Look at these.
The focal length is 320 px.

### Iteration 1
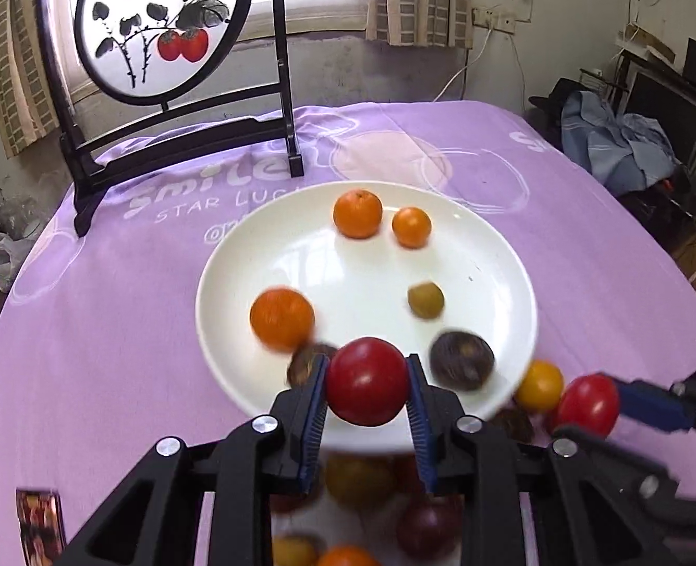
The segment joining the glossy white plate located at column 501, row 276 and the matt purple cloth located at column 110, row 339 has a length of 35.2 centimetres.
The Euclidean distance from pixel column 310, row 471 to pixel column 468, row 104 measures 66.5 centimetres.
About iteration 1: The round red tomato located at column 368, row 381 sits 10.1 centimetres from the camera.

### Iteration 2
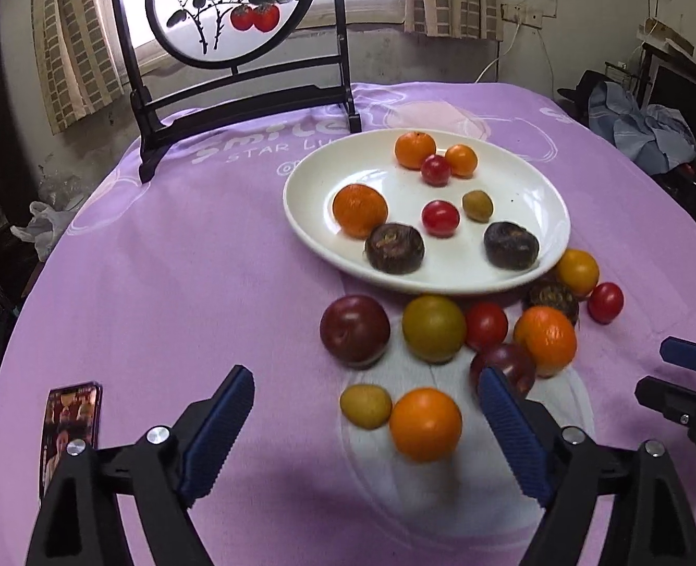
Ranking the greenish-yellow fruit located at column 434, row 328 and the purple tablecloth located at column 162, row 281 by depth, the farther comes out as the purple tablecloth.
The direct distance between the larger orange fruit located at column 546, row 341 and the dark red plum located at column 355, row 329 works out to 10.9 centimetres.
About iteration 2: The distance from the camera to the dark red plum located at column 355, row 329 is 17.5 centimetres.
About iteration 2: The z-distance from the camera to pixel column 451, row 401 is 14.3 centimetres.
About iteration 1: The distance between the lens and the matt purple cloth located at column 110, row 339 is 23.2 centimetres.
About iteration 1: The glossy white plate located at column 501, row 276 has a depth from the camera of 24.8 centimetres.
